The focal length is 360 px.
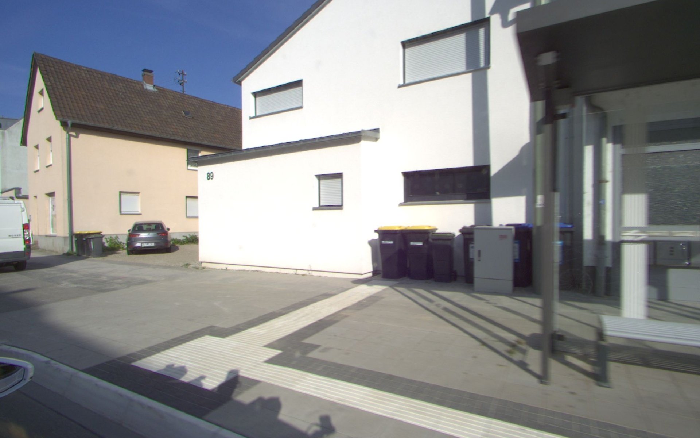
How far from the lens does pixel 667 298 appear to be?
16.8 feet

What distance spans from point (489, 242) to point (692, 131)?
304cm

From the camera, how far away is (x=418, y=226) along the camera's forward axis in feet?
23.9

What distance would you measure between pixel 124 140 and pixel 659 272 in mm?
21952

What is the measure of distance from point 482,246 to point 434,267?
142 centimetres

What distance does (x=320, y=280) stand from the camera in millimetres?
7631

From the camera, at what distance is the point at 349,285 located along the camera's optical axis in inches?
274

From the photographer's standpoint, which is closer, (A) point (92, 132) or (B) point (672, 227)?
(B) point (672, 227)

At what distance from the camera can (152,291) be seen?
24.4 ft

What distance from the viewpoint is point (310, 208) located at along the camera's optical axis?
8.62m

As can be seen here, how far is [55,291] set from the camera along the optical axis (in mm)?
7920

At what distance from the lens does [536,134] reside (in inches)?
262

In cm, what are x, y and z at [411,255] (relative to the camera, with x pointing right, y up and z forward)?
(126, -58, 732)

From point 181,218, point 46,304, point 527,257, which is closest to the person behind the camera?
point 527,257

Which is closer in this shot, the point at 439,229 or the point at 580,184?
the point at 580,184

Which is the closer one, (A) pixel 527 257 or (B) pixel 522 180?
(A) pixel 527 257

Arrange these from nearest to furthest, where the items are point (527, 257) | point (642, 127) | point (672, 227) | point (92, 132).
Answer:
point (642, 127) → point (672, 227) → point (527, 257) → point (92, 132)

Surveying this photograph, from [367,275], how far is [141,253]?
1237 cm

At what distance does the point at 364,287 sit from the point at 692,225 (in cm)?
499

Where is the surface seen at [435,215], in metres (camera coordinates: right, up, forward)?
(1.83, 0.20, 7.76)

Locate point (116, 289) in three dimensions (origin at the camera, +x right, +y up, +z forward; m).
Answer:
(-5.11, -1.35, 7.82)

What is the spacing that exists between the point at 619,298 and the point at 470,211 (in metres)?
2.87

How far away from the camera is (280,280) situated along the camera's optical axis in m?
7.87
